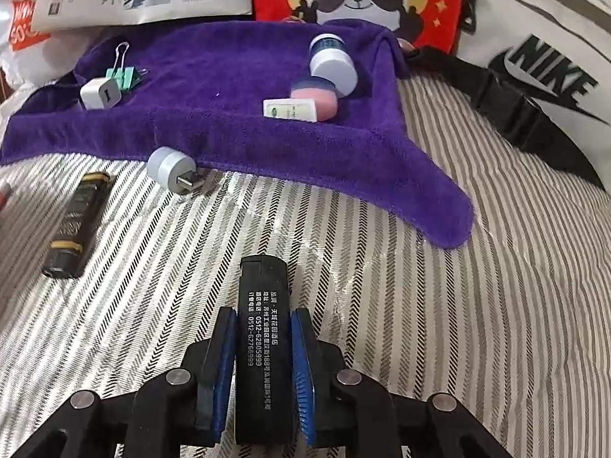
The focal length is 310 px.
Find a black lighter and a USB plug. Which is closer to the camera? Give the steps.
Black lighter: at (263, 350), depth ≈ 10.7 cm
USB plug: at (171, 168), depth ≈ 16.6 cm
Compare the depths: 10.7 < 16.6
Answer: black lighter
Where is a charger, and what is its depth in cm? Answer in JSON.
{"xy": [100, 93], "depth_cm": 23.7}
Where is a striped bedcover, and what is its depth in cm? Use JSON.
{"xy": [487, 298], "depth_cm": 12.6}
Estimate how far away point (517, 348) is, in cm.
10.8
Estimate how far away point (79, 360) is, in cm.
12.2
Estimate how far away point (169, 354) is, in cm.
12.4
